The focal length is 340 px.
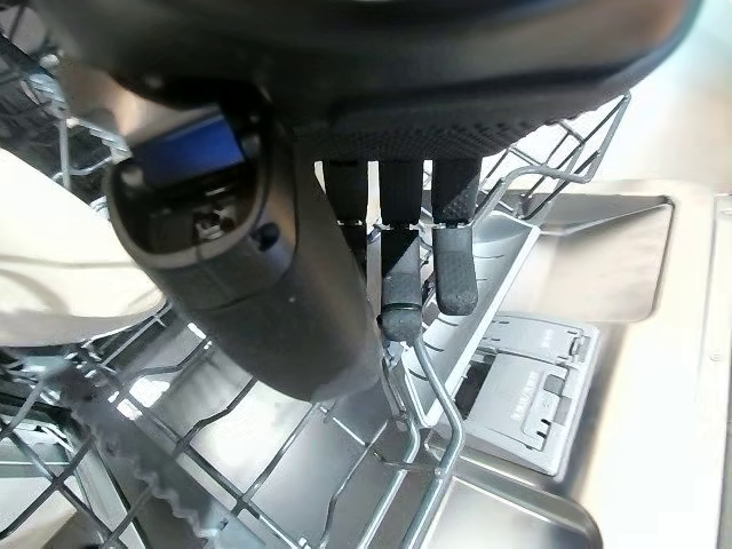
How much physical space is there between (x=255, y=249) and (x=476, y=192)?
96 millimetres

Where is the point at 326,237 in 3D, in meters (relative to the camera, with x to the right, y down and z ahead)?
(-0.007, -0.010, 0.067)

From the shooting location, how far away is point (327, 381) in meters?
0.09

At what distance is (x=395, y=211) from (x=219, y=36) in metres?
0.10

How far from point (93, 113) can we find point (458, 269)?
113mm

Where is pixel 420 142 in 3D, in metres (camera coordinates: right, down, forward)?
(0.011, -0.029, 0.069)

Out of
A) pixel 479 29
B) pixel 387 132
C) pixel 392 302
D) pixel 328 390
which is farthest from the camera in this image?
pixel 392 302

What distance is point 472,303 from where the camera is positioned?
0.423 ft

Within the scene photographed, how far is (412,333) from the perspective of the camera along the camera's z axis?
0.13 meters

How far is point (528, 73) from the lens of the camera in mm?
49

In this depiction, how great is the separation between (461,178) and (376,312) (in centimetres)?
5.8

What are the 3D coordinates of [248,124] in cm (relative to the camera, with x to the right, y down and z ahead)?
(-1.7, -2.3, 5.0)

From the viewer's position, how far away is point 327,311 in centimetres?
7.1

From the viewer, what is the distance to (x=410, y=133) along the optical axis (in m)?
0.06

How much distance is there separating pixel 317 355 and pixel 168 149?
48mm

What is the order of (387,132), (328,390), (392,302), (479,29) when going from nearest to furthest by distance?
(479,29) < (387,132) < (328,390) < (392,302)

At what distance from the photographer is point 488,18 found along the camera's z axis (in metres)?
0.04

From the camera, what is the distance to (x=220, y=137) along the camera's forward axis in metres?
0.05

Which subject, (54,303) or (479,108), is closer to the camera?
(479,108)

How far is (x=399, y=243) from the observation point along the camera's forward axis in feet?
0.45

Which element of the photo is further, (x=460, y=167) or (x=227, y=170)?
(x=460, y=167)

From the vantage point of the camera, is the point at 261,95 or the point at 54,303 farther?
the point at 54,303

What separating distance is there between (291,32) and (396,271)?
3.89 inches
